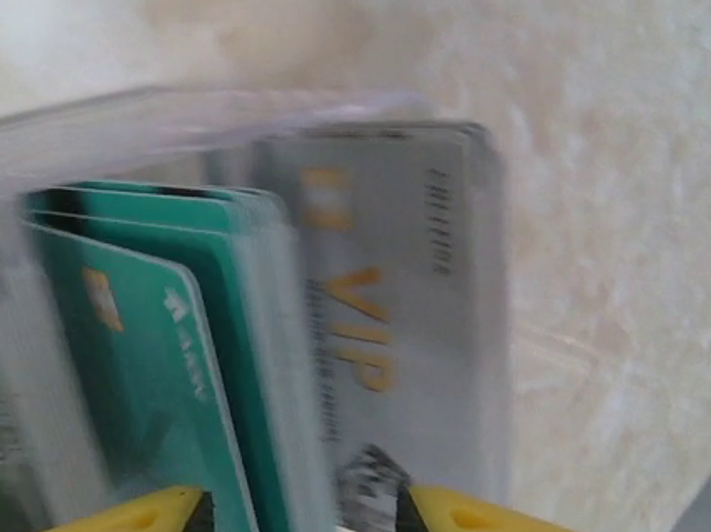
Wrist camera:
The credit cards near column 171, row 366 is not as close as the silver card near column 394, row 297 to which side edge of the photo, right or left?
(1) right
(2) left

1

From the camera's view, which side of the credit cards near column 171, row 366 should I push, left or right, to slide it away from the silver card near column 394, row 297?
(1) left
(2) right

2

